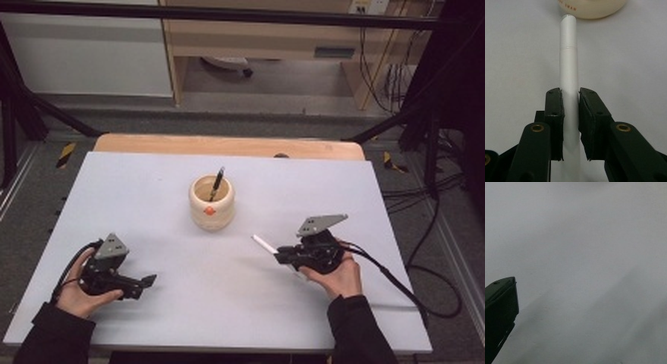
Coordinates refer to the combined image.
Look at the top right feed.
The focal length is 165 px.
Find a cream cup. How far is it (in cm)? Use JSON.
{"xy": [592, 9], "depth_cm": 20.5}
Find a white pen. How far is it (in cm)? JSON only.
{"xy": [568, 57], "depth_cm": 9.8}
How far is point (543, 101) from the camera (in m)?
0.18
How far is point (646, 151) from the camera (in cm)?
5.4
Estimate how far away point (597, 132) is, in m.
0.07
